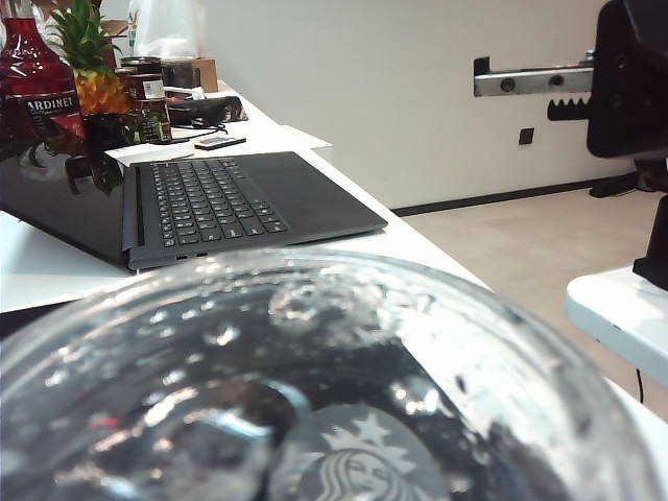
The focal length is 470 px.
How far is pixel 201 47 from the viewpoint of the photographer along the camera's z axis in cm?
143.1

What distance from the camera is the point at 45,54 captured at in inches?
21.95

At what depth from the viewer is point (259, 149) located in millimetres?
720

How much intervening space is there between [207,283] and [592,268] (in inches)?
84.92

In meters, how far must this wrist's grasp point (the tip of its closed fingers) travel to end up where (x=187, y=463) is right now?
0.123

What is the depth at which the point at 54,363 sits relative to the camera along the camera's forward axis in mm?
260

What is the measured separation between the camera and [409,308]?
0.300 m

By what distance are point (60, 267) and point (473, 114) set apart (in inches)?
91.19

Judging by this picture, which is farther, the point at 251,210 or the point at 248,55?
the point at 248,55

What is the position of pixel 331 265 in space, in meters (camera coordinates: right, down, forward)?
(-0.008, 0.010, 0.348)

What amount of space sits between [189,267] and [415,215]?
7.923 feet

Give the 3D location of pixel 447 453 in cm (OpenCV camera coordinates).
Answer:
(4.4, 8.4, 19.9)

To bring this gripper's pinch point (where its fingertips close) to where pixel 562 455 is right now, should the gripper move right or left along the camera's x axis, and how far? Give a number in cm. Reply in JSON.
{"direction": "right", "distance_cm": 10.1}

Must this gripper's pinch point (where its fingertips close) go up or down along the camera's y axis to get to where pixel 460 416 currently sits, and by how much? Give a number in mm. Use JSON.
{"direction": "down", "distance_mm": 38}

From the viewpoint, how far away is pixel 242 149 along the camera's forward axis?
28.50 inches

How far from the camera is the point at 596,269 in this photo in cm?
210.6

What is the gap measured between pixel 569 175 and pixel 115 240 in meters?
2.962

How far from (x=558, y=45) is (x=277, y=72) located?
1.462m

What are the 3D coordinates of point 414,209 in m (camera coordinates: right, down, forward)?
(0.397, -0.234, 2.606)

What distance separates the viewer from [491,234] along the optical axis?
97.15 inches

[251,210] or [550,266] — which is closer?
[251,210]

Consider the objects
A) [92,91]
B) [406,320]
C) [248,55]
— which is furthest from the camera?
[248,55]

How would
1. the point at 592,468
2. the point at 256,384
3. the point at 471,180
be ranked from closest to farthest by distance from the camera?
the point at 592,468 → the point at 256,384 → the point at 471,180

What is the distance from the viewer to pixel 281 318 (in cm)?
28.8

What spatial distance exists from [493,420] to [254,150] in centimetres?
58.3

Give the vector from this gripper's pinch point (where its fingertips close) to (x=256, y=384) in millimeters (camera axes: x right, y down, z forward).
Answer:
(-34, 29, 144)

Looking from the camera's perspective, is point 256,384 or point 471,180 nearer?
point 256,384
